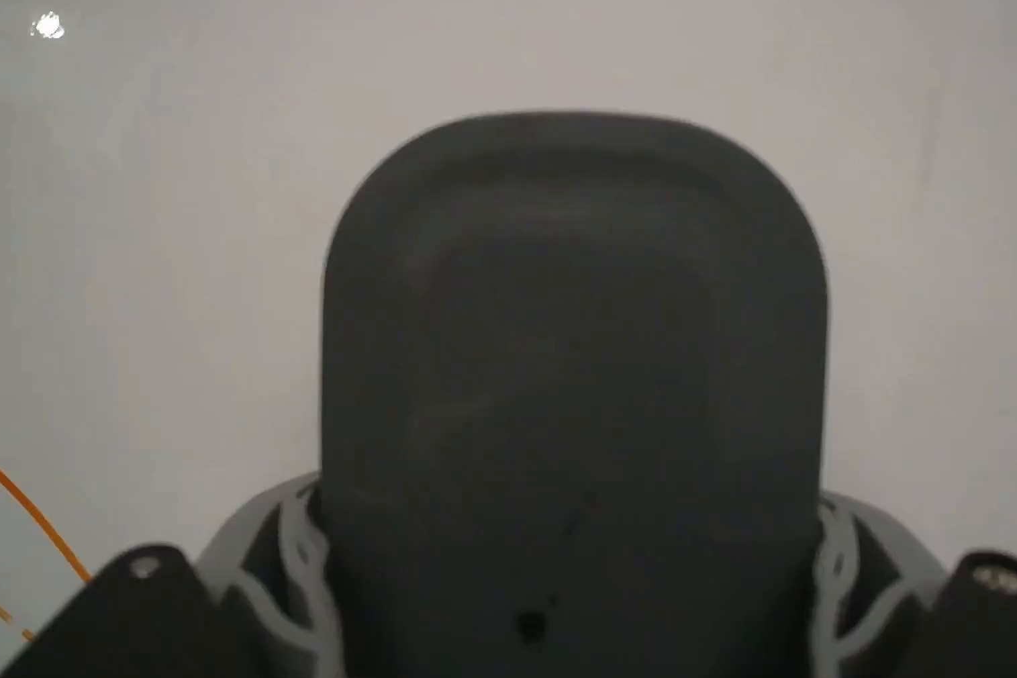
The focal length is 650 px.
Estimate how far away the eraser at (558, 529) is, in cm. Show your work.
Actual size ≈ 7.5 cm
Opposite edges: (325, 520), (819, 540)
Apparent size = sqrt((819 - 325)^2 + (540 - 520)^2) = 494 px
Distance = focal length * actual size / apparent size = 650 * 7.5 / 494 = 9.9 cm
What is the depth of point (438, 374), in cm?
9.4
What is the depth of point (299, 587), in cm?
8.2
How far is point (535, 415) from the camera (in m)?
0.094
